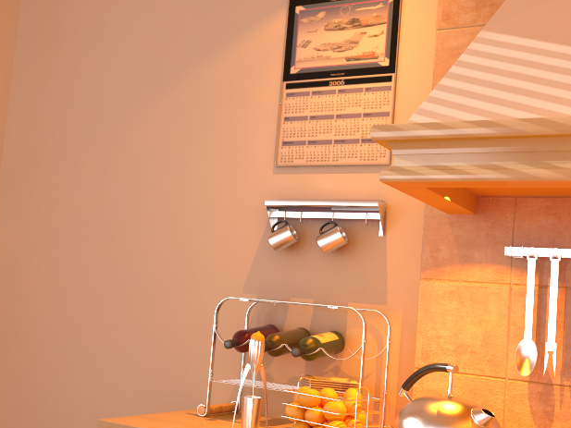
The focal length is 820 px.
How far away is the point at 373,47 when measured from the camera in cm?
274

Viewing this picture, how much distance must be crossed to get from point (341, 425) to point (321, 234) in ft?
2.39

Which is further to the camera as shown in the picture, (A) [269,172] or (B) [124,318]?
(B) [124,318]

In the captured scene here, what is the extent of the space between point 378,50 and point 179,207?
0.91 metres

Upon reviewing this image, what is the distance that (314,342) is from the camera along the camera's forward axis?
244cm

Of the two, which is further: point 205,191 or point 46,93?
point 46,93

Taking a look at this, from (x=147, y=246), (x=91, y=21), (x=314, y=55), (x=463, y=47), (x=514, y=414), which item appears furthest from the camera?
(x=91, y=21)

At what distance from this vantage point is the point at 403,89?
2.67 m

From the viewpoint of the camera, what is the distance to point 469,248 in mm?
2350

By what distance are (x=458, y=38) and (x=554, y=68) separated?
61 cm

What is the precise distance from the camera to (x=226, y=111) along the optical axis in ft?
9.79

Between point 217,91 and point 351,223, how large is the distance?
74cm

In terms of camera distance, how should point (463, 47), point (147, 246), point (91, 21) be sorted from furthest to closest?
point (91, 21) → point (147, 246) → point (463, 47)

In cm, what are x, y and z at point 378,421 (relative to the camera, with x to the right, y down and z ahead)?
(28, 64, 255)

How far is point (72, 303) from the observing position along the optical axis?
319 centimetres

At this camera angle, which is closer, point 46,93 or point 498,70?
point 498,70

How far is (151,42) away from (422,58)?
1.11m

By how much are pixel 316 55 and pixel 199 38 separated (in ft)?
1.68

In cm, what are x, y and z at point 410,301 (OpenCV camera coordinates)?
(38, 27, 256)

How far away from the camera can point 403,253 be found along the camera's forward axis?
2.60 m

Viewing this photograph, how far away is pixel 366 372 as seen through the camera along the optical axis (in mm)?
2595

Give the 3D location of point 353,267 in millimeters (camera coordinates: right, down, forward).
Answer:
(216, 173, 2666)

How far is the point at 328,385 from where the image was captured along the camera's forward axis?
238cm
